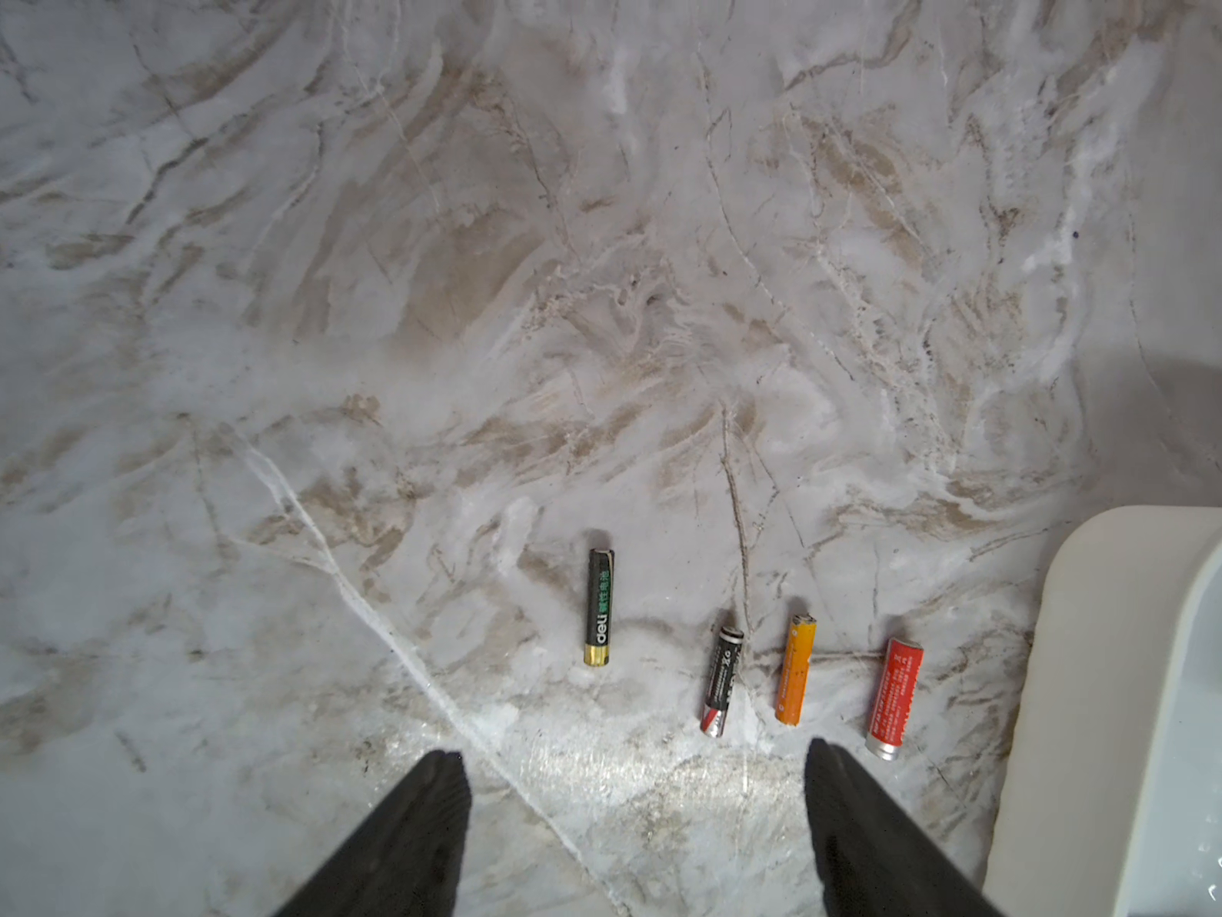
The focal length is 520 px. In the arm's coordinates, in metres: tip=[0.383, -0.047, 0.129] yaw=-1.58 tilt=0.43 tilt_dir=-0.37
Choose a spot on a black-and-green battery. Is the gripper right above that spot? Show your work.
Black-and-green battery: at (602, 559)
Going straight down, the gripper lands at: (593, 598)
Offset right in the image ≈ 0.004 m
Offset up in the image ≈ 0.014 m
Image right, in the arm's axes = (cos(yaw), sin(yaw)) = (cos(-1.58), sin(-1.58)) = (-0.009, -1.000)
Image up, in the arm's axes = (-sin(yaw), cos(yaw)) = (1.000, -0.009)
Move = offset right · image right + offset up · image up = 0.004 · (-0.009, -1.000) + 0.014 · (1.000, -0.009) = (0.014, -0.004) m
Goal = tip + move = (0.383, -0.047) + (0.014, -0.004) = (0.397, -0.051) m
Distance to move = √(0.014² + (-0.004)²) = 0.015 m
Lined up (within 0.02 m)? 0.015 < 0.02, so yes
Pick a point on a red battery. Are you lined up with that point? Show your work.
Red battery: at (904, 655)
Going straight down, the gripper lands at: (593, 598)
Offset right in the image ≈ 0.134 m
Offset up in the image ≈ -0.030 m
Image right, in the arm's axes = (cos(yaw), sin(yaw)) = (cos(-1.58), sin(-1.58)) = (-0.009, -1.000)
Image up, in the arm's axes = (-sin(yaw), cos(yaw)) = (1.000, -0.009)
Move = offset right · image right + offset up · image up = 0.134 · (-0.009, -1.000) + (-0.030) · (1.000, -0.009) = (-0.031, -0.134) m
Goal = tip + move = (0.383, -0.047) + (-0.031, -0.134) = (0.352, -0.181) m
Distance to move = √((-0.031)² + (-0.134)²) = 0.138 m
Lined up (within 0.02 m)? 0.138 ≥ 0.02, so no
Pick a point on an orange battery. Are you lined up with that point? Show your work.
Orange battery: at (802, 626)
Going straight down, the gripper lands at: (593, 598)
Offset right in the image ≈ 0.088 m
Offset up in the image ≈ -0.015 m
Image right, in the arm's axes = (cos(yaw), sin(yaw)) = (cos(-1.58), sin(-1.58)) = (-0.009, -1.000)
Image up, in the arm's axes = (-sin(yaw), cos(yaw)) = (1.000, -0.009)
Move = offset right · image right + offset up · image up = 0.088 · (-0.009, -1.000) + (-0.015) · (1.000, -0.009) = (-0.016, -0.088) m
Goal = tip + move = (0.383, -0.047) + (-0.016, -0.088) = (0.367, -0.135) m
Distance to move = √((-0.016)² + (-0.088)²) = 0.089 m
Lined up (within 0.02 m)? 0.089 ≥ 0.02, so no
